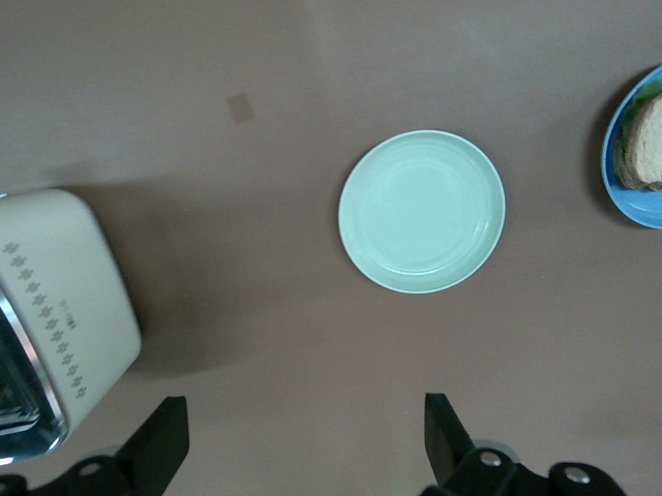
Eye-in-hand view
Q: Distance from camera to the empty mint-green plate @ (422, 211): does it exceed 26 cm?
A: Yes.
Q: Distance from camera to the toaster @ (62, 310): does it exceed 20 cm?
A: Yes.
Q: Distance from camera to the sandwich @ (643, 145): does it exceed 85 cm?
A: No.
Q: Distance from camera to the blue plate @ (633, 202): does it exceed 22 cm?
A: Yes.
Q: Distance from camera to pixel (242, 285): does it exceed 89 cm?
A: No.
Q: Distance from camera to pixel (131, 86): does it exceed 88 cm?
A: No.
